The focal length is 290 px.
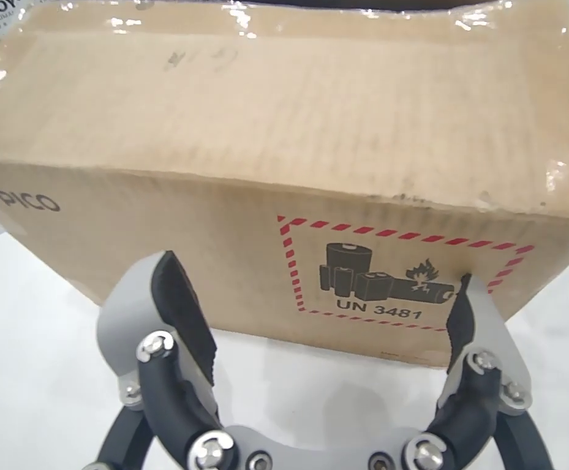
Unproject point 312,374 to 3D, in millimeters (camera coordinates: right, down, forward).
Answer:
(21, 105, 212)

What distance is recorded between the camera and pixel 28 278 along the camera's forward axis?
1.018ft

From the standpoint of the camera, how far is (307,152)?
0.359 ft

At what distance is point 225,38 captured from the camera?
0.148m

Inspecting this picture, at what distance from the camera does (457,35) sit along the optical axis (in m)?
0.130

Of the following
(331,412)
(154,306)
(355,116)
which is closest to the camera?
(154,306)

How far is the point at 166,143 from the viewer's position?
122 millimetres

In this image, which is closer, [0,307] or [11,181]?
[11,181]

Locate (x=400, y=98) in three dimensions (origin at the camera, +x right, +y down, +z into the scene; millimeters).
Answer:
(46, -54, 116)

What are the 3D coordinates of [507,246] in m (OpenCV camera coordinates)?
(0.079, 0.004, 0.095)

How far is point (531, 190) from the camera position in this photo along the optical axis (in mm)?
87

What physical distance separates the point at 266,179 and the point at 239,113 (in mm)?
36

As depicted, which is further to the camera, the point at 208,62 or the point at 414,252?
the point at 208,62

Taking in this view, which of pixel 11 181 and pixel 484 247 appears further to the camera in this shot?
pixel 11 181

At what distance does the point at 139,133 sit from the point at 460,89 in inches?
5.16

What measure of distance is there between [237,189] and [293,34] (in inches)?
3.45

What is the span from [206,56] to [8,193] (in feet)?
0.385

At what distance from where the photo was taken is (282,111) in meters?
0.121

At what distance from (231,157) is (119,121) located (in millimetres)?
56

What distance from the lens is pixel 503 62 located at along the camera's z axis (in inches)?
4.64

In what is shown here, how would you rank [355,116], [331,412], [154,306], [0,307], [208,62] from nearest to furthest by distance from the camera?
[154,306] → [355,116] → [208,62] → [331,412] → [0,307]

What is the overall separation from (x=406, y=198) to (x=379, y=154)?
20mm

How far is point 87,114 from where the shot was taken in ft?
0.448
